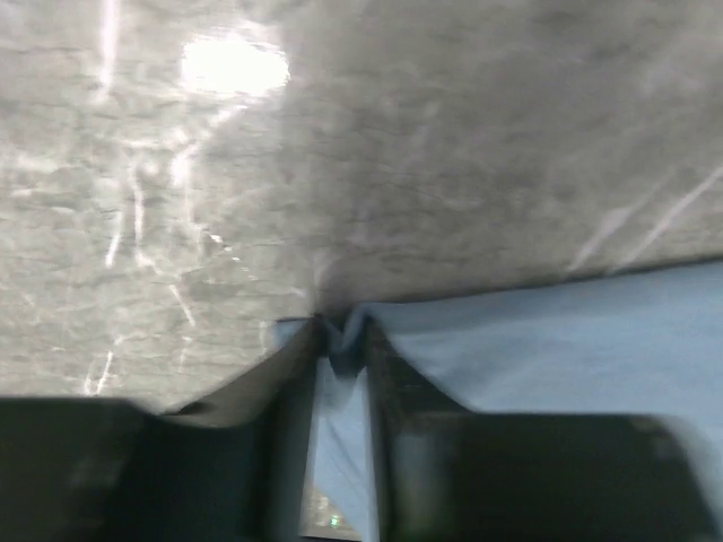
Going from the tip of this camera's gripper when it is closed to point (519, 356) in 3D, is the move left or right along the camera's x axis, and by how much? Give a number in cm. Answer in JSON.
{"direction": "right", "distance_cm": 6.2}

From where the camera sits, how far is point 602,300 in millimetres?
133

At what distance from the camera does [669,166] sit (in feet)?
0.35

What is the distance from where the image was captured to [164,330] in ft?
0.52

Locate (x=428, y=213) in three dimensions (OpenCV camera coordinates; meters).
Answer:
(0.018, -0.016, 0.119)

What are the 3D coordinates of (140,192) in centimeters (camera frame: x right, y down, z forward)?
(-5.9, -2.2, 11.9)

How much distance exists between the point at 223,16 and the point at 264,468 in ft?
0.31

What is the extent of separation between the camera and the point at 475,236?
0.12 metres

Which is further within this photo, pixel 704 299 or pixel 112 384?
pixel 112 384

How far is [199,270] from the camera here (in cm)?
13.8

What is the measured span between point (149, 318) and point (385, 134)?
0.11 meters

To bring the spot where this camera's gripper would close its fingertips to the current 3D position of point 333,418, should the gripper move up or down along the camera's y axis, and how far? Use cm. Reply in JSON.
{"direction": "down", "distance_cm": 4.3}

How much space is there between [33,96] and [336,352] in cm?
10.8

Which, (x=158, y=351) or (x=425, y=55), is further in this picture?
(x=158, y=351)

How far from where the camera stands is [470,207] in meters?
0.12

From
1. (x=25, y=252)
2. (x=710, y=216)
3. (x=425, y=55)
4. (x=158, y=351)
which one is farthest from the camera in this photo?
(x=158, y=351)

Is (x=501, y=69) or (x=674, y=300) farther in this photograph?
(x=674, y=300)

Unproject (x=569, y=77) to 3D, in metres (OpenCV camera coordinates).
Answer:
(0.045, -0.042, 0.093)

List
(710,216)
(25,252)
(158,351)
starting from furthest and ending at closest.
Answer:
(158,351) → (25,252) → (710,216)

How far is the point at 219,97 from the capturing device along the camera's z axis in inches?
3.93

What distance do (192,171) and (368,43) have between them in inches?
2.15

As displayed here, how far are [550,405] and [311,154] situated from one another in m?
0.14

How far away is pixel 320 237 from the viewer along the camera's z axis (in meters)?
0.13

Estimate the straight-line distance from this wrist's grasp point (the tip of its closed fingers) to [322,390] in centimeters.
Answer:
3.1

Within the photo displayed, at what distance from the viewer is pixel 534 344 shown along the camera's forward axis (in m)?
0.15

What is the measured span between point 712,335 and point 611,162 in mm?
80

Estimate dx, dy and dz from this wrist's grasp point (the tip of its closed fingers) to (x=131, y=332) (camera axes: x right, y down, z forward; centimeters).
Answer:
(-7.8, 0.4, 1.2)
